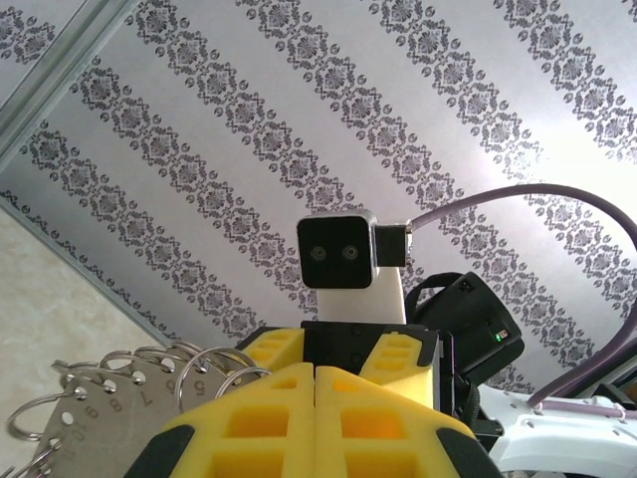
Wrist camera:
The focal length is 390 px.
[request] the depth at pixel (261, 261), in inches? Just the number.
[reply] 26.4
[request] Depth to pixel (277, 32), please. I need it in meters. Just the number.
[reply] 0.575
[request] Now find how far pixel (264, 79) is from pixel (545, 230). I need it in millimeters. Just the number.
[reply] 524
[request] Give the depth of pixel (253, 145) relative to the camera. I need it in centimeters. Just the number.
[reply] 61.9
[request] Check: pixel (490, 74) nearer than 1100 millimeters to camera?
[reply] Yep
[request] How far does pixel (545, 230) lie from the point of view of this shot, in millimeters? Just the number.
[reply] 656
